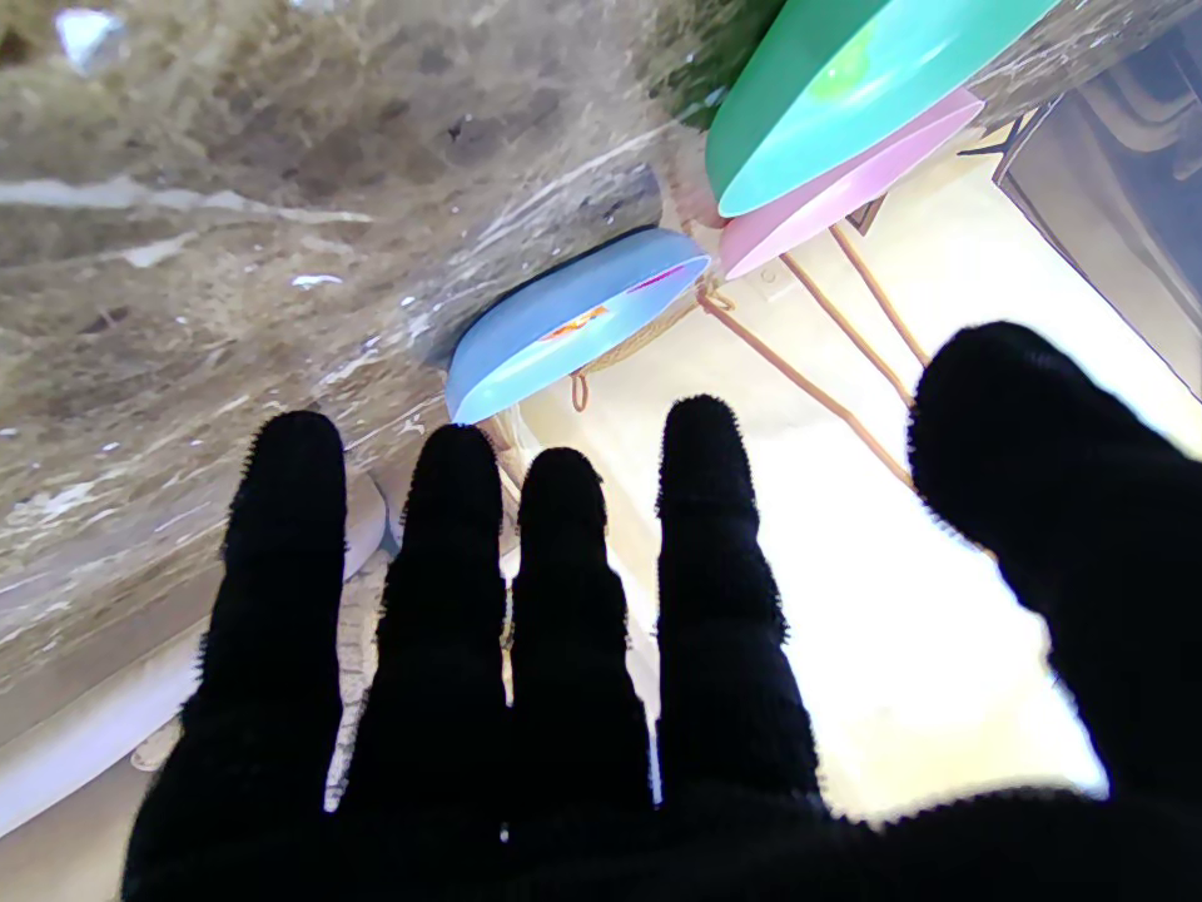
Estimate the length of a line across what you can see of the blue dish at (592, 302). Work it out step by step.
Actual span ≈ 12.0 cm
Edges: (445, 386), (697, 246)
Apparent span = √((697 − 445)² + (386 − 246)²) = 288 px
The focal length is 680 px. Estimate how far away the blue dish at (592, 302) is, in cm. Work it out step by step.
Depth = focal length × actual span ÷ apparent span = 680 × 12.0 ÷ 288 = 28.3 cm
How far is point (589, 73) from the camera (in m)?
0.150
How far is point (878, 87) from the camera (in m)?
0.240
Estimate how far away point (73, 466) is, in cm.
19.5
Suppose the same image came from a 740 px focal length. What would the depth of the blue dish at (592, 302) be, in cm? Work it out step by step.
Depth = focal length × actual span ÷ apparent span = 740 × 12.0 ÷ 288 = 30.8 cm
